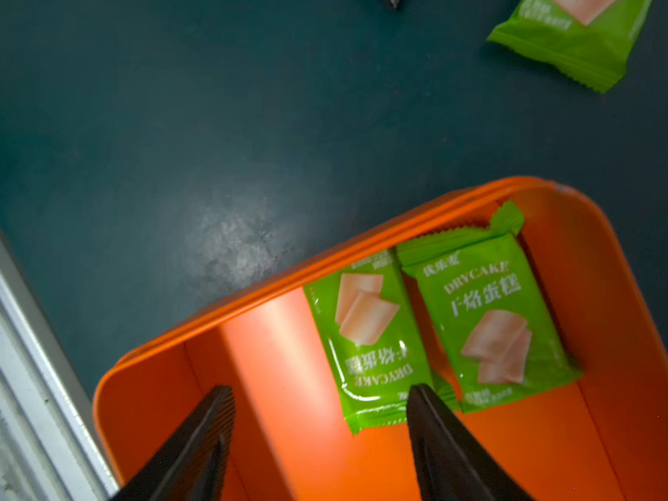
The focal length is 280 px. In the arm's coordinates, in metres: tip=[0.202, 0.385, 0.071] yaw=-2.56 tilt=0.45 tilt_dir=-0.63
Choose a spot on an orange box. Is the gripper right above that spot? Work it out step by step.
Orange box: pixel (601, 439)
Going straight down, the gripper lands at: (322, 357)
Error right in the image ≈ 0.130 m
Error up in the image ≈ -0.034 m
Image right, in the arm's axes = (cos(yaw), sin(yaw)) = (cos(-2.56), sin(-2.56)) = (-0.836, -0.549)
Image up, in the arm's axes = (-sin(yaw), cos(yaw)) = (0.549, -0.836)
Move = error right · image right + error up · image up = 0.130 · (-0.836, -0.549) + (-0.034) · (0.549, -0.836) = (-0.127, -0.043) m
Goal = tip + move = (0.202, 0.385) + (-0.127, -0.043) = (0.075, 0.342) m
Distance to move = √((-0.127)² + (-0.043)²) = 0.134 m
Lined up (within 0.02 m)? 0.134 ≥ 0.02, so no
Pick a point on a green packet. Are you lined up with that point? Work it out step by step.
Green packet: pixel (468, 266)
Going straight down, the gripper lands at: (322, 357)
Error right in the image ≈ 0.062 m
Error up in the image ≈ 0.043 m
Image right, in the arm's axes = (cos(yaw), sin(yaw)) = (cos(-2.56), sin(-2.56)) = (-0.836, -0.549)
Image up, in the arm's axes = (-sin(yaw), cos(yaw)) = (0.549, -0.836)
Move = error right · image right + error up · image up = 0.062 · (-0.836, -0.549) + 0.043 · (0.549, -0.836) = (-0.028, -0.070) m
Goal = tip + move = (0.202, 0.385) + (-0.028, -0.070) = (0.174, 0.315) m
Distance to move = √((-0.028)² + (-0.070)²) = 0.075 m
Lined up (within 0.02 m)? 0.075 ≥ 0.02, so no
